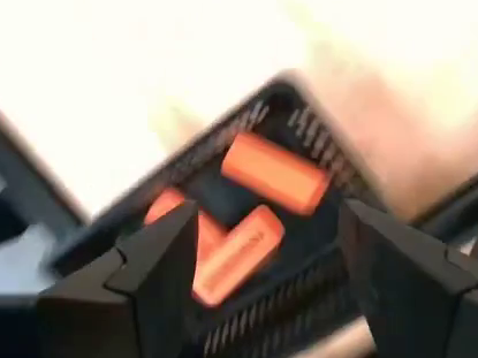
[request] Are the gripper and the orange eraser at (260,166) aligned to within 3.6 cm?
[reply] yes
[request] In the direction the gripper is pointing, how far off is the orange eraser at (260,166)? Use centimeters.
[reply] That'd be 7.5 cm.
